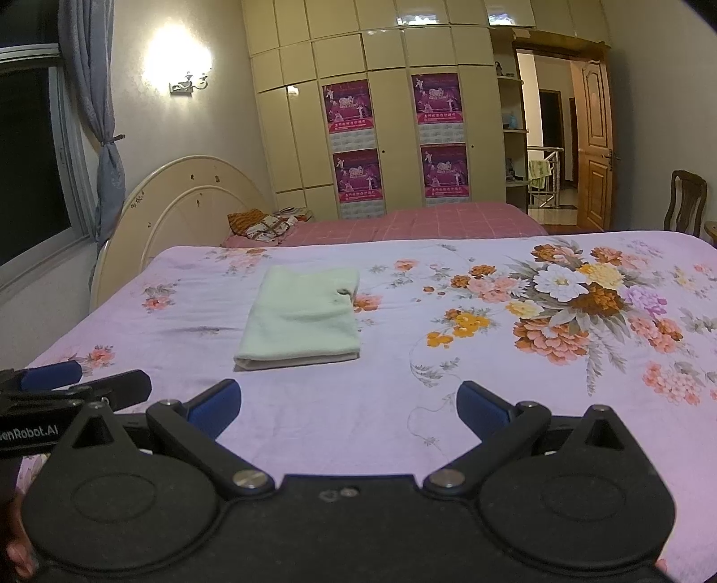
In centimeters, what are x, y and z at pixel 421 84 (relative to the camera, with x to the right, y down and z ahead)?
(58.8, -186.0, 233.0)

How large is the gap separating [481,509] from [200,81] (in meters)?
2.336

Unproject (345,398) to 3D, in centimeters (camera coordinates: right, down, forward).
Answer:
(-0.8, 11.5, 40.1)

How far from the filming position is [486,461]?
0.201 ft

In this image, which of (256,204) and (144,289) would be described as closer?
(144,289)

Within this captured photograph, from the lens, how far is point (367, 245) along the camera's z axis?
86.8 centimetres

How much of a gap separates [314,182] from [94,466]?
10.030ft

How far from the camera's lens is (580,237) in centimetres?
74.6

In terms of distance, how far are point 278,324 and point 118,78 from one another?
1.691 metres

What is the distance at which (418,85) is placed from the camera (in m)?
2.340

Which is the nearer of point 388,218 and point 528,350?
point 528,350

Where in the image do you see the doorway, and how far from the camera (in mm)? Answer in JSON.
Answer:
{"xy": [565, 135], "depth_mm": 4246}

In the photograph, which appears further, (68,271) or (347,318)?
(68,271)

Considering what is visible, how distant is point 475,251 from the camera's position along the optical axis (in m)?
0.758

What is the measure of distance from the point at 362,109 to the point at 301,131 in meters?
0.575

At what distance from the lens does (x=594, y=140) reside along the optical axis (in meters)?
2.404

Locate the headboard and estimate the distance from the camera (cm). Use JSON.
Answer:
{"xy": [179, 215], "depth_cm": 163.0}

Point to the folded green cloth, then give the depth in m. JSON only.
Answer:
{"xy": [300, 323], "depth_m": 0.526}

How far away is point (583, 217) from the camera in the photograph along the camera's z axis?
9.935 feet

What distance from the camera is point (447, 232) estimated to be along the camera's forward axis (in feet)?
5.687
